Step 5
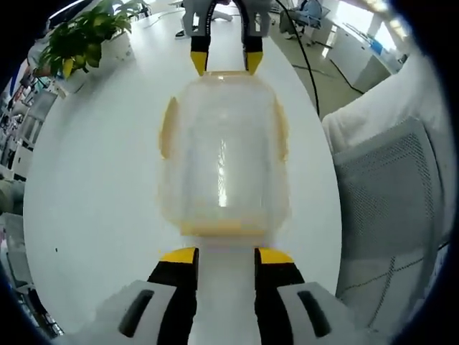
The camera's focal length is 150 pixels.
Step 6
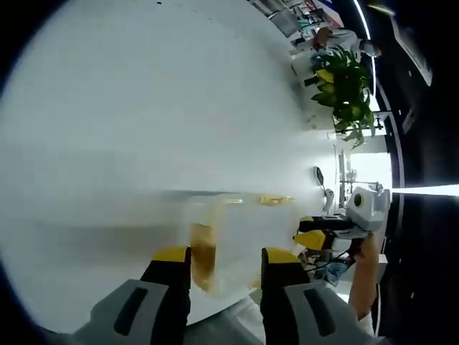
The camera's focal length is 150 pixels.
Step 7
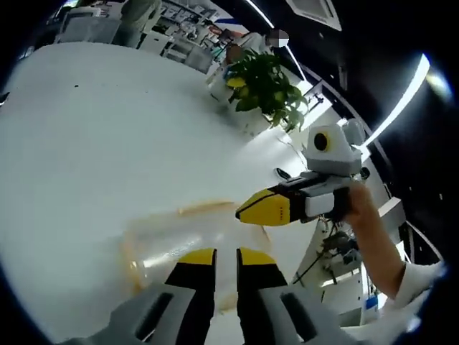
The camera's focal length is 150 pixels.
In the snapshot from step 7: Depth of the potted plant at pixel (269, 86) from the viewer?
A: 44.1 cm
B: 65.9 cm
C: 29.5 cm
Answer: A
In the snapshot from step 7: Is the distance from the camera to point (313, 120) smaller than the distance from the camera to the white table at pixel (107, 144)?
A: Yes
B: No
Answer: B
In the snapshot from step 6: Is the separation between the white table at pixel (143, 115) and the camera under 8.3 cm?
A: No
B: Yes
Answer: A
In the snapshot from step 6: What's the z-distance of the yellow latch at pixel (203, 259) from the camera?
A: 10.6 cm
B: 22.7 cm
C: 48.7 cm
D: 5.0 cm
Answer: A
